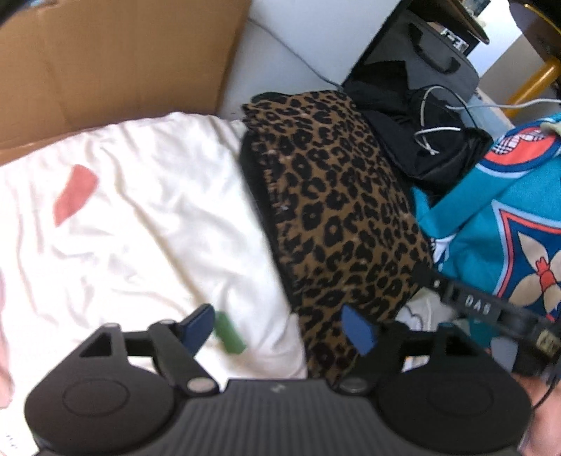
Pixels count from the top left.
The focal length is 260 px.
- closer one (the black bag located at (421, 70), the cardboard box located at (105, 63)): the cardboard box
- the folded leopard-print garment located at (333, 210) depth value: 0.277 m
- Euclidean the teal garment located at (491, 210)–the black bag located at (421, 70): 0.483 m
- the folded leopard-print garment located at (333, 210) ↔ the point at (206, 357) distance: 0.195 m
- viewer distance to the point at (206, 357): 0.223 m
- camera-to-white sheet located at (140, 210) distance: 0.272 m
